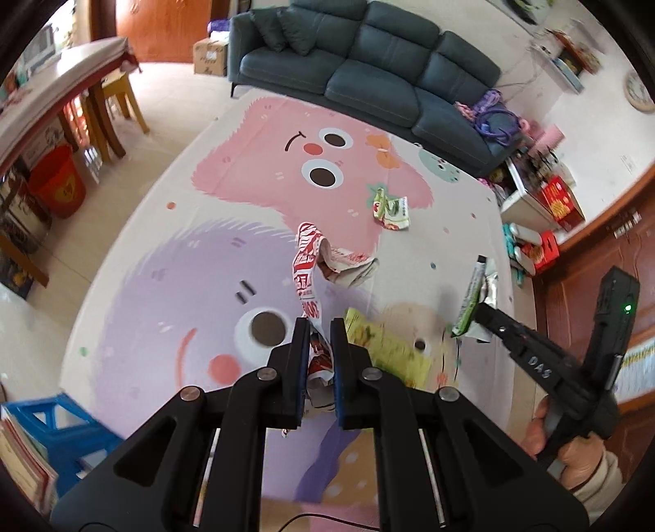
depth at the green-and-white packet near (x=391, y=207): 0.392 m.
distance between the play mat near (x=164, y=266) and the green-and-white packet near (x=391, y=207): 0.341 m.
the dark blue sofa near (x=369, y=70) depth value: 1.533 m.
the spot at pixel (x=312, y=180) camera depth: 0.375 m.
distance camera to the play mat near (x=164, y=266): 0.254 m.
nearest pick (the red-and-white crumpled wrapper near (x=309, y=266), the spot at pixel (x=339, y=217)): The red-and-white crumpled wrapper near (x=309, y=266).
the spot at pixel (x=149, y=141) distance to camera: 1.225 m.
